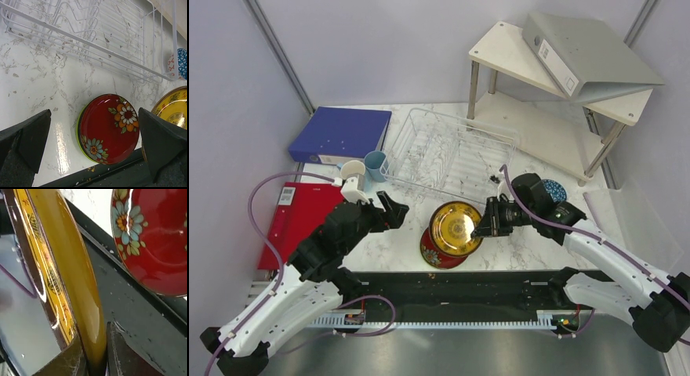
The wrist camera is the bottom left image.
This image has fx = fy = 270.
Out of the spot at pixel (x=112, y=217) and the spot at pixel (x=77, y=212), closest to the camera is the spot at pixel (x=112, y=217).
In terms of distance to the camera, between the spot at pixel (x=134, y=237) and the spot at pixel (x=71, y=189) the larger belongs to the spot at pixel (x=71, y=189).
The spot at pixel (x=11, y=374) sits 74.9 cm from the camera.
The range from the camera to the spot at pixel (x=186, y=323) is 30.3 cm.
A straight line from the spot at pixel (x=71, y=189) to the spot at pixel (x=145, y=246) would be 17.5 cm long.
